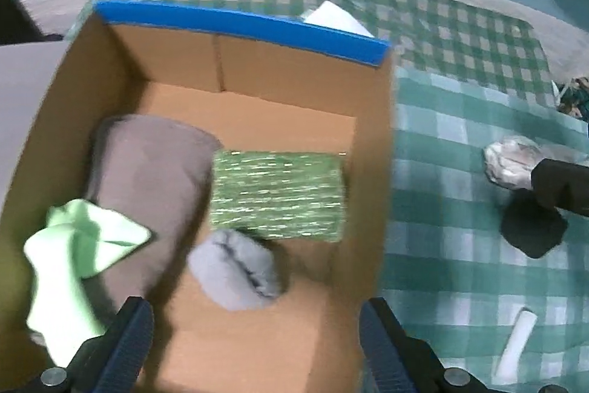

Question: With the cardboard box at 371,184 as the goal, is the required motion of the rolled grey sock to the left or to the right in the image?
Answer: right

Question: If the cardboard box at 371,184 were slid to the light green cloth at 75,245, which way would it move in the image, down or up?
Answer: down

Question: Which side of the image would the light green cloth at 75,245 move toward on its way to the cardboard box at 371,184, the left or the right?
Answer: right

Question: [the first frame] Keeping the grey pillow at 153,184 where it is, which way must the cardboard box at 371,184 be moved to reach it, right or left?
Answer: left

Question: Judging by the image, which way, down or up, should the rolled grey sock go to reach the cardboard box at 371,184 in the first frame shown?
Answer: up

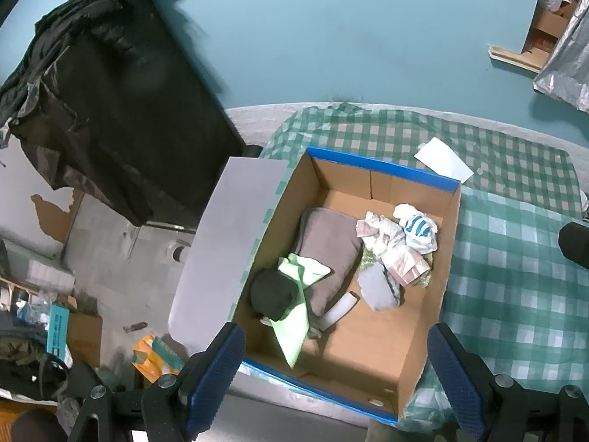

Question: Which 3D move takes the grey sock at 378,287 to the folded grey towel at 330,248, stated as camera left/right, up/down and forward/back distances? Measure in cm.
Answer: left: 6.7 cm / up: 5.3 cm / forward: 2.9 cm

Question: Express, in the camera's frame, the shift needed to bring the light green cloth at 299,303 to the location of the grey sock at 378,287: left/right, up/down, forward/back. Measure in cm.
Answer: right: 10.6 cm / up: 1.8 cm / forward: 2.3 cm

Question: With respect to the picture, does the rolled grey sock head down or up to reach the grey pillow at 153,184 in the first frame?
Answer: up

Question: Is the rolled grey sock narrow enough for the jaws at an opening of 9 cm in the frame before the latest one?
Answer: yes

